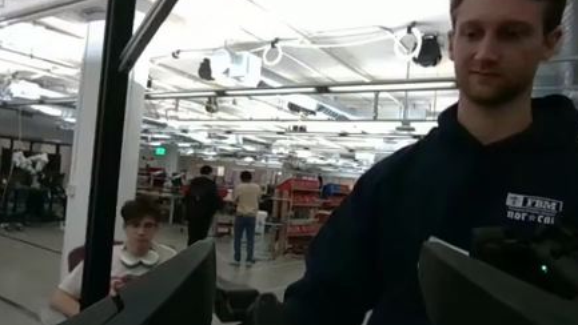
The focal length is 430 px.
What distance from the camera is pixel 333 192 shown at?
18.182ft

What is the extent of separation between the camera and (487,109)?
0.64 m

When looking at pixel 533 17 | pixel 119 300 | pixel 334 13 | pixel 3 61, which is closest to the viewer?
pixel 119 300

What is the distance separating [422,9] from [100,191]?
3613 millimetres

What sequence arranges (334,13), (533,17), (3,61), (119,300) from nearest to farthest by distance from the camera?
(119,300) → (533,17) → (334,13) → (3,61)

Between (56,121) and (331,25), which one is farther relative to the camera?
(56,121)

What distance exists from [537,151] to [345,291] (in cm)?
33.9

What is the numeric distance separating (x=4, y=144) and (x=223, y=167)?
8.940 ft

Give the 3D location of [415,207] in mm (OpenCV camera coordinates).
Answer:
(189, 68, 649)

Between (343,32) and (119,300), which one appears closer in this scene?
(119,300)

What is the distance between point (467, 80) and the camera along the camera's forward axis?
2.089 feet

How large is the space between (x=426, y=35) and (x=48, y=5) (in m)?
3.46

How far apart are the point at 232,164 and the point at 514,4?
5.13 metres

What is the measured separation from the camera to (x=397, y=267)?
2.111 feet

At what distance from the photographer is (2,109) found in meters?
5.29

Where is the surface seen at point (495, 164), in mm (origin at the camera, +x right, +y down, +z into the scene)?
(293, 3, 618)

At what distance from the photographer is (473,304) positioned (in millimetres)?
80

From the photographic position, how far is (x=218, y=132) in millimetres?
5646

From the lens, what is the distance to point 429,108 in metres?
5.34

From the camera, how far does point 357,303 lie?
0.65 m

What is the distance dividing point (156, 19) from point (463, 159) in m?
0.51

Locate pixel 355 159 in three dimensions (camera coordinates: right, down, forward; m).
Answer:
(0.865, -0.038, 5.672)

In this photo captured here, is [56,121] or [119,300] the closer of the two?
[119,300]
